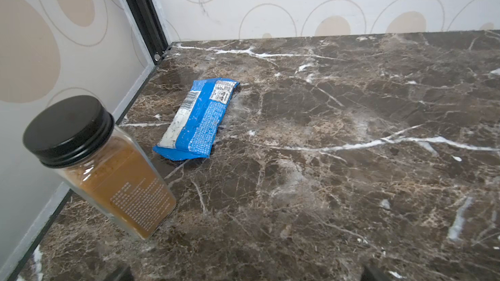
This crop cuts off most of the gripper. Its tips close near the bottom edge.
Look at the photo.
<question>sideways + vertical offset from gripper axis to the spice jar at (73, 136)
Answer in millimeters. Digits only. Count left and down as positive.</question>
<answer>[+90, -41]</answer>
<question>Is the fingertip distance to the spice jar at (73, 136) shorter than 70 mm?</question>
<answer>No.</answer>
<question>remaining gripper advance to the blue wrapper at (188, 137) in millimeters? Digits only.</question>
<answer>156</answer>
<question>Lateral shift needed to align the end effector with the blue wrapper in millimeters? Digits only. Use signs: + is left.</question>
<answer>+60</answer>
